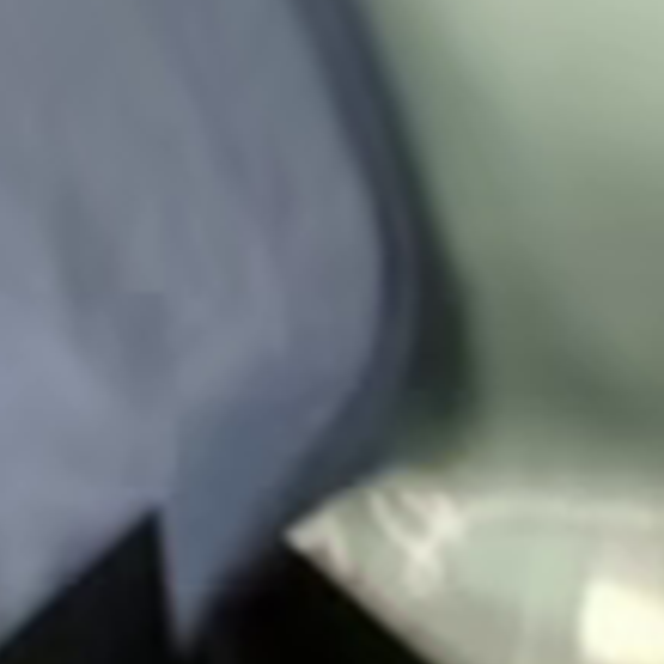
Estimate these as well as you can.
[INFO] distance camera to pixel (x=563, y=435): 16.0 cm
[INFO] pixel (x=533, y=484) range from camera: 16.8 cm
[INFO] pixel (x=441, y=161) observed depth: 14.1 cm
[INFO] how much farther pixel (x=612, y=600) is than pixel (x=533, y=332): 2.4 cm
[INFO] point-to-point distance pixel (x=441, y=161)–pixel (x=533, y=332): 2.2 cm
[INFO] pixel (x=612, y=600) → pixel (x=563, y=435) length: 2.7 cm
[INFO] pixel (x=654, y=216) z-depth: 13.2 cm
